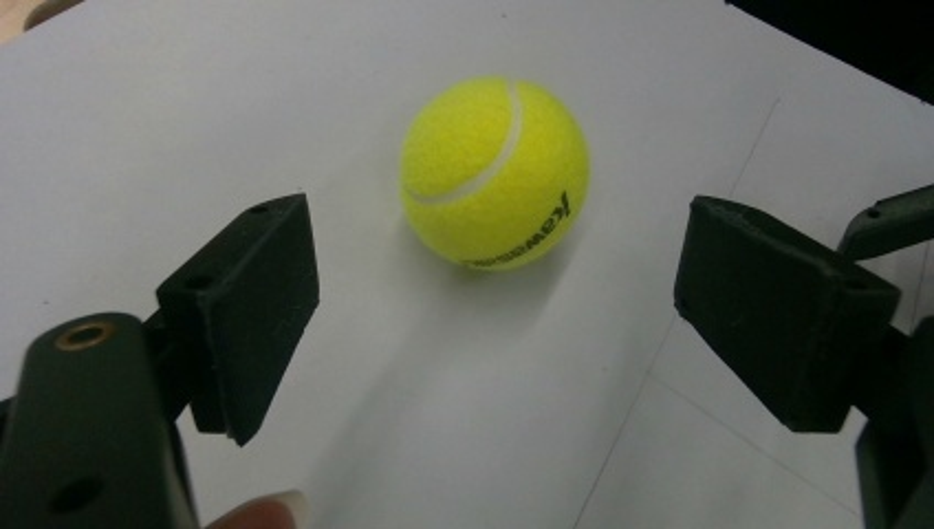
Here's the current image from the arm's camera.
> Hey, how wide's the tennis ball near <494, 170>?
0.060 meters.
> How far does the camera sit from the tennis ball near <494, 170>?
0.141 meters.
